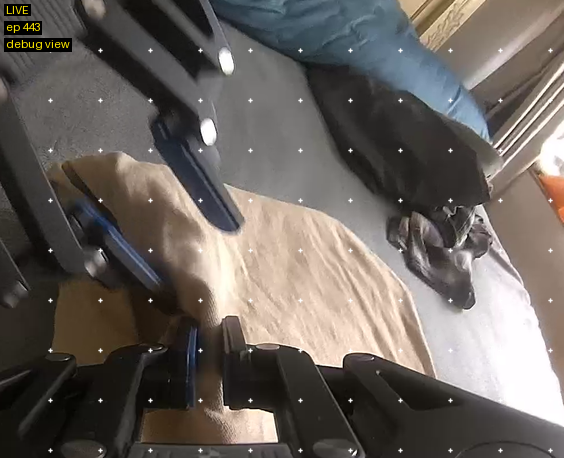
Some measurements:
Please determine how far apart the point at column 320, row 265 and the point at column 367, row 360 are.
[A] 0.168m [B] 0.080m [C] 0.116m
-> A
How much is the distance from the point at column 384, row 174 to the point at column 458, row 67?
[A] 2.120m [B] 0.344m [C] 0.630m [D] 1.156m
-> D
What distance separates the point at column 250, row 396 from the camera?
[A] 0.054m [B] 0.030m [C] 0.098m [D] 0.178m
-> C
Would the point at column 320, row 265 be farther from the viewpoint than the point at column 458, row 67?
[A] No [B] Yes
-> A
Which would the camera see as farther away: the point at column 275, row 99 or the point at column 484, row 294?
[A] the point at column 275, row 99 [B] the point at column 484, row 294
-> B
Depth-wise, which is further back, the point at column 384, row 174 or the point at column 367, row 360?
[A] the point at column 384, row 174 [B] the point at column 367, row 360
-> A
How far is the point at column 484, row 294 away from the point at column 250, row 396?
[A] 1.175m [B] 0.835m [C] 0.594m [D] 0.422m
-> C
